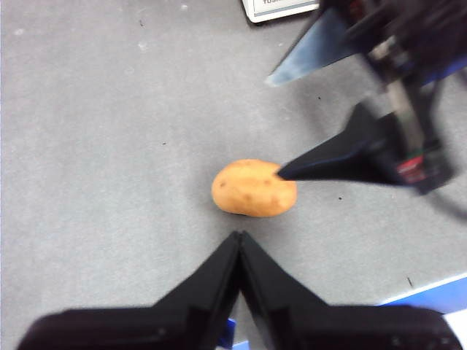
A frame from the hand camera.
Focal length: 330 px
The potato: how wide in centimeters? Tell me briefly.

Maybe 5.8 cm.

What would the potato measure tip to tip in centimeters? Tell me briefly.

About 8.7 cm, I think.

